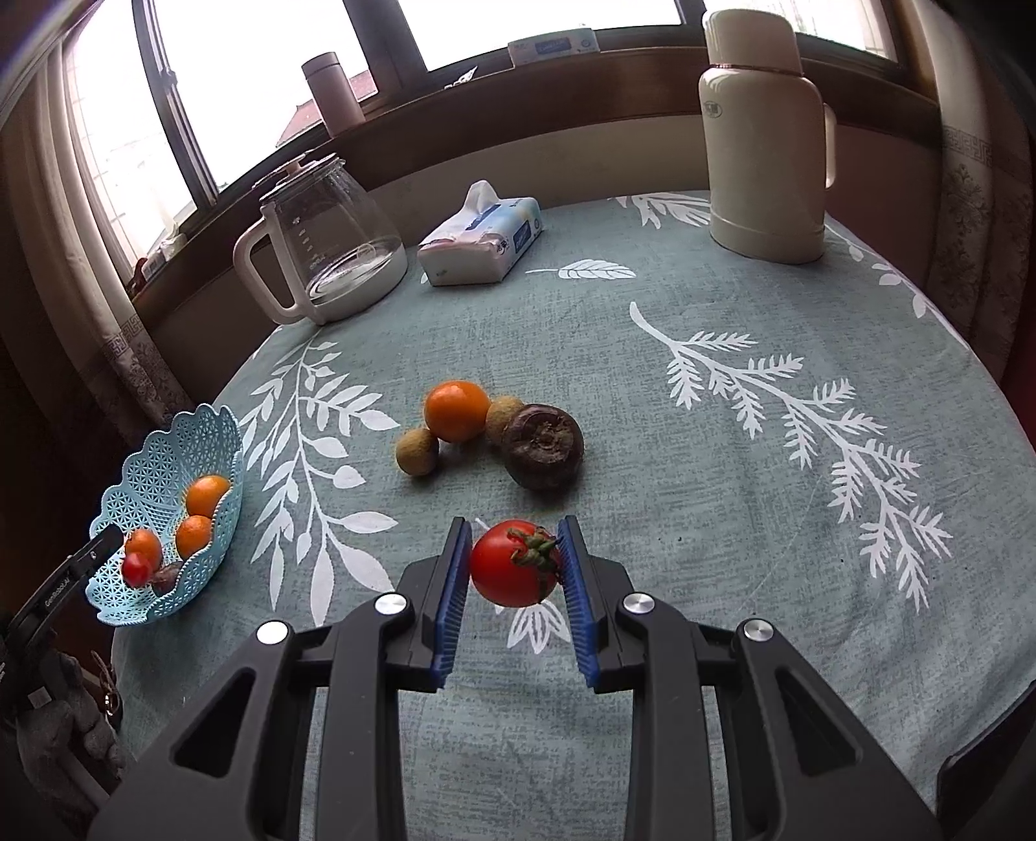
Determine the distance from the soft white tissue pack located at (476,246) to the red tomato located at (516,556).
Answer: ~322 millimeters
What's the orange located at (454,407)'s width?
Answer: 36 millimeters
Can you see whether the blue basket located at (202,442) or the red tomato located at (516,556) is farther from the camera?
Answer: My answer is the blue basket.
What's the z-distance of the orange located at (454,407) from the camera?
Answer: 223 millimeters.
